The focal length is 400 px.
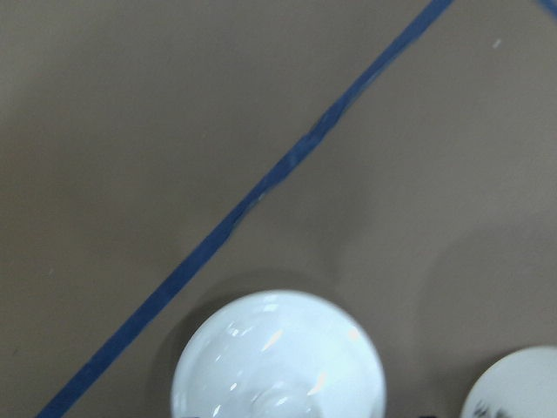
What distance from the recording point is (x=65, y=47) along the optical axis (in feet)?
0.74

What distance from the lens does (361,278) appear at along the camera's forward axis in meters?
0.23

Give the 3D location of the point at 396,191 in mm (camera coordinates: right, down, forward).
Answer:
(67, -11, 229)

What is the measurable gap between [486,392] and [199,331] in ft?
0.52

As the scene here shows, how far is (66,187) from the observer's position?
21.9 centimetres

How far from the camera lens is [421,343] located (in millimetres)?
226

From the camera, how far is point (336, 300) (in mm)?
224

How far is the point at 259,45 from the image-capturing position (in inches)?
9.03

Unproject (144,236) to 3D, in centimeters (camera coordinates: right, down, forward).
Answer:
(-7.2, 1.4, 21.9)

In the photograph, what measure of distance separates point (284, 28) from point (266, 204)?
0.10 meters

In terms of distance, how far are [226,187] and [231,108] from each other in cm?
4.5

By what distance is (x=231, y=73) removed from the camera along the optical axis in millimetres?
227

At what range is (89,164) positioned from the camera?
0.22 meters

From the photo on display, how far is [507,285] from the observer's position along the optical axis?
23.1 centimetres

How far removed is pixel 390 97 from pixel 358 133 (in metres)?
0.03

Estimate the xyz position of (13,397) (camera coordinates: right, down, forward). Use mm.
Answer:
(-140, 98, 211)

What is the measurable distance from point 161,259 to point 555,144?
0.24m

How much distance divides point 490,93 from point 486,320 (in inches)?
5.17
